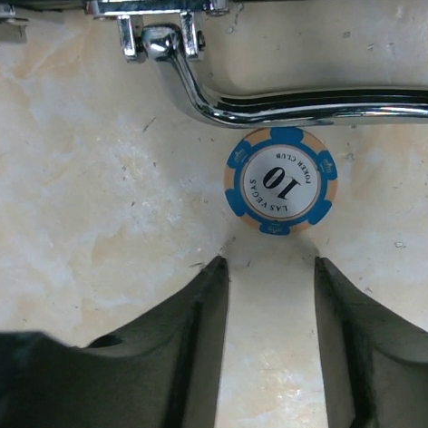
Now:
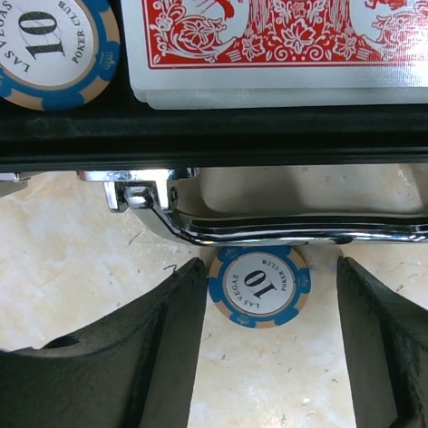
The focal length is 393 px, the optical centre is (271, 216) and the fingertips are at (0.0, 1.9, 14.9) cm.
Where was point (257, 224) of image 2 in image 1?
[290, 100]
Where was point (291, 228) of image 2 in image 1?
[329, 103]
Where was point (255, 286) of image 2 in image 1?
[276, 187]
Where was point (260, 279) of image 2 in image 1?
[279, 177]
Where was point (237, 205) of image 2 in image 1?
[266, 80]
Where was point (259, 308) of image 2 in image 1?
[288, 211]
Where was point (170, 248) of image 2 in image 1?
[191, 134]
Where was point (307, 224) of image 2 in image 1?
[348, 97]
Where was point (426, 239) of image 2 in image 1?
out of view
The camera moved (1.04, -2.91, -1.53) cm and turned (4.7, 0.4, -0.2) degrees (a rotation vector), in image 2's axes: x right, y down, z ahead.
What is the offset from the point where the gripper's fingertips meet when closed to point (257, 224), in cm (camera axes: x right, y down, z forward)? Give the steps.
Same point in image 1: (290, 100)
Lens distortion: small
Without the rotation = (290, 100) rotated by (-4.7, -0.4, 0.2) degrees = (287, 134)
Disparity in y = 134 − 224 = -90 px
Pixels from centre = 134 − 216 = -82 px
Depth = (focal length × move down − pixels from centre × move ahead) / disparity = (393 × (-2.91) − (-82) × (-1.53)) / (-90) = (-1143.63 − 125.46) / (-90) = -1269.09 / (-90) = 14.1 cm
Right of the camera = (x − centre x) × depth / focal length = (257 − 271) × 14.1 / 393 = -0.5 cm
Down from the camera = (y − centre y) × depth / focal length = (224 − 216) × 14.1 / 393 = 0.3 cm
Offset = (right, down, depth) − fingertips = (-0.5, 0.3, 14.1) − (0.0, 1.9, 14.9) = (-0.5, -1.6, -0.8) cm
Between the fingers? maybe
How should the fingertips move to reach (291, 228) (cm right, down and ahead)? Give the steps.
Same point in image 1: (329, 103)
Lens distortion: small
Without the rotation = (329, 103) rotated by (-4.7, -0.4, 0.2) degrees = (325, 137)
Disparity in y = 137 − 228 = -91 px
Pixels from centre = 137 − 216 = -79 px
Depth = (focal length × move down − pixels from centre × move ahead) / disparity = (393 × (-2.91) − (-79) × (-1.53)) / (-91) = (-1143.63 − 120.87) / (-91) = -1264.5 / (-91) = 13.9 cm
Right of the camera = (x − centre x) × depth / focal length = (291 − 271) × 13.9 / 393 = 0.7 cm
Down from the camera = (y − centre y) × depth / focal length = (228 − 216) × 13.9 / 393 = 0.4 cm
Offset = (right, down, depth) − fingertips = (0.7, 0.4, 13.9) − (0.0, 1.9, 14.9) = (0.7, -1.5, -1.0) cm
Between the fingers? no
